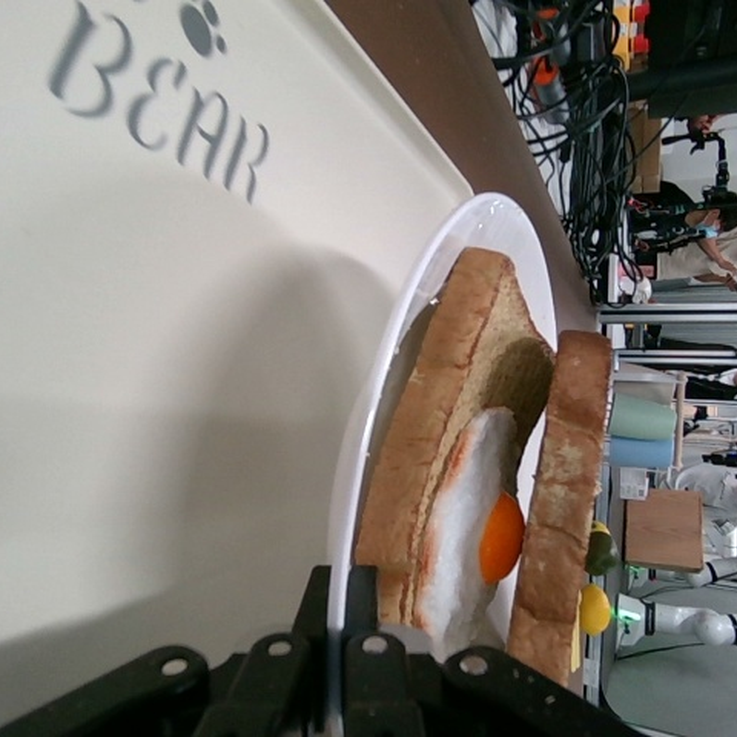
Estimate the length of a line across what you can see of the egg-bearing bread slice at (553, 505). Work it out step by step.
Physical size ~ 1.7 cm
Endpoints: (531, 502), (592, 511)
Size in pixels = sqrt((592 - 531)**2 + (511 - 502)**2) = 62 px
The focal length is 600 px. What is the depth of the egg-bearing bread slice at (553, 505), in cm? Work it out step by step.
Depth = focal length * physical size / size in pixels = 600 * 1.7 / 62 = 16.5 cm
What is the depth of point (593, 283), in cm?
122.2
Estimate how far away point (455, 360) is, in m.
0.179
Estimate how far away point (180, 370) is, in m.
0.173
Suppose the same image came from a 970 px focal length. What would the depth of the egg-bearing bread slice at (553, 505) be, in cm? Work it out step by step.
Depth = focal length * physical size / size in pixels = 970 * 1.7 / 62 = 26.6 cm
